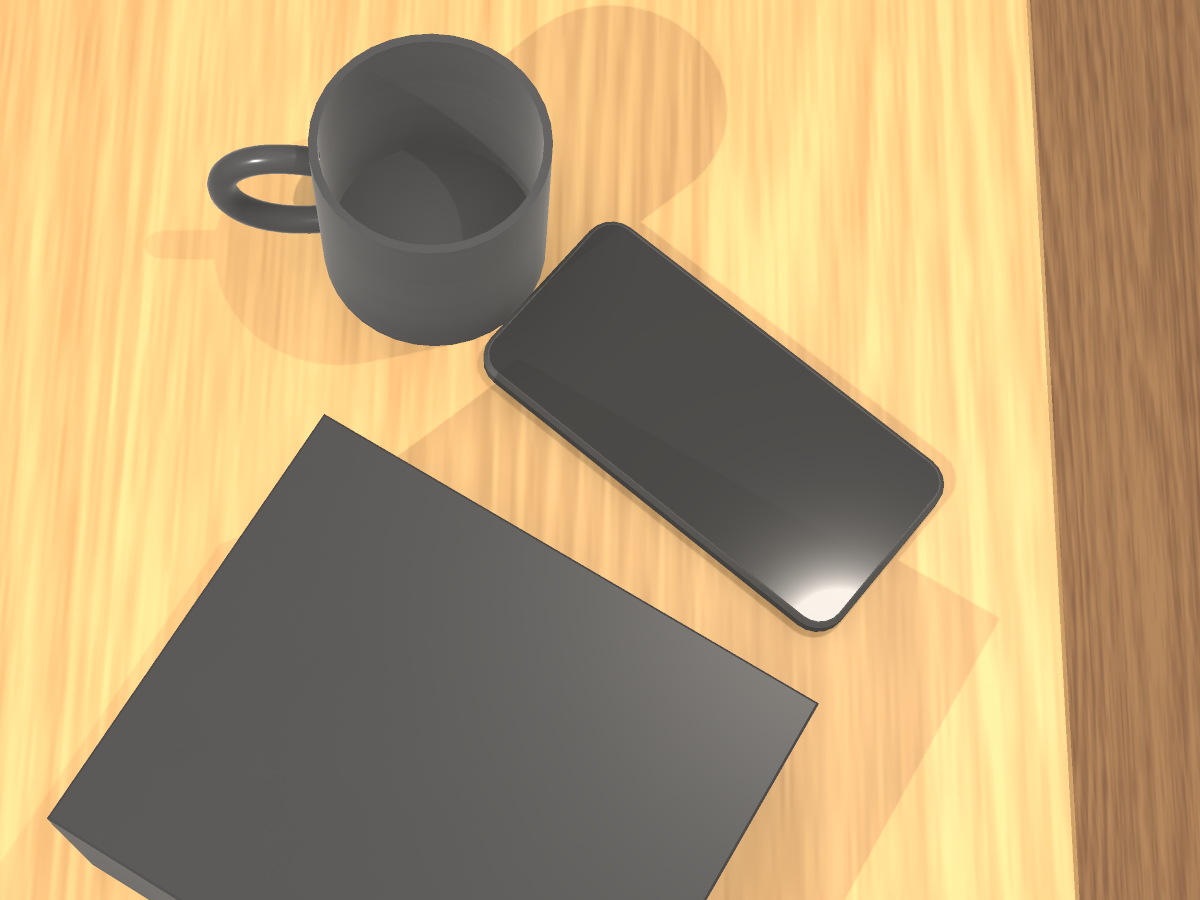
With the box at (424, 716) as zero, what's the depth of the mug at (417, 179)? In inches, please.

roughly 5.9 in

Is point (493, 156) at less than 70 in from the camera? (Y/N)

Y

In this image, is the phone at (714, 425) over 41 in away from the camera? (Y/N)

N

